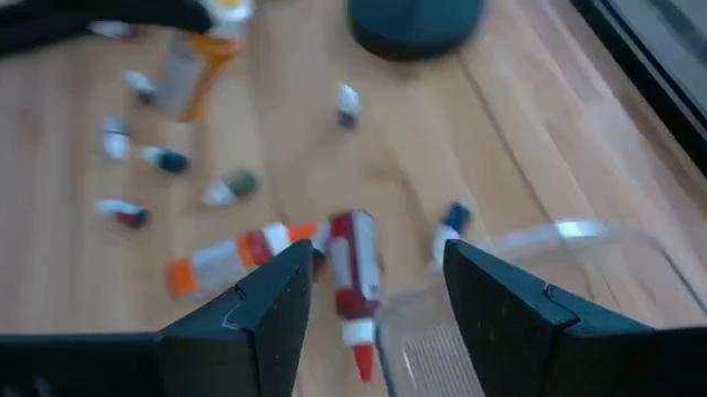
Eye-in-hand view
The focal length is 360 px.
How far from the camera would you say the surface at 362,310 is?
248 millimeters
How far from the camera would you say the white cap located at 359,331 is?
247 millimeters
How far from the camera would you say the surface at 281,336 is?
74 millimeters
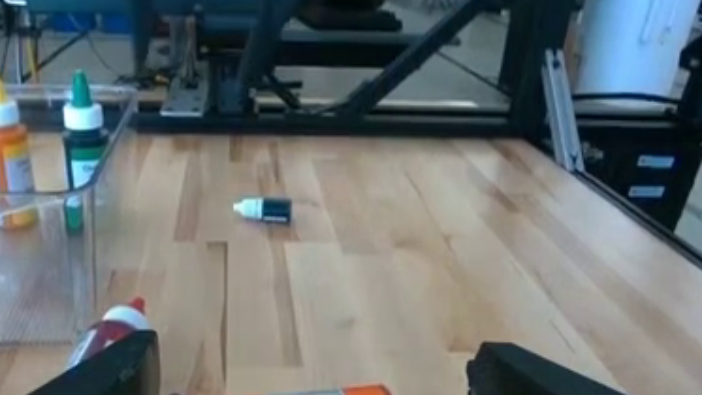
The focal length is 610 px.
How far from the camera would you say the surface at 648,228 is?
579 millimeters
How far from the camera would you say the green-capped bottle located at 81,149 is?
420 millimeters
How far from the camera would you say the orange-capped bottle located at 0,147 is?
369 millimeters
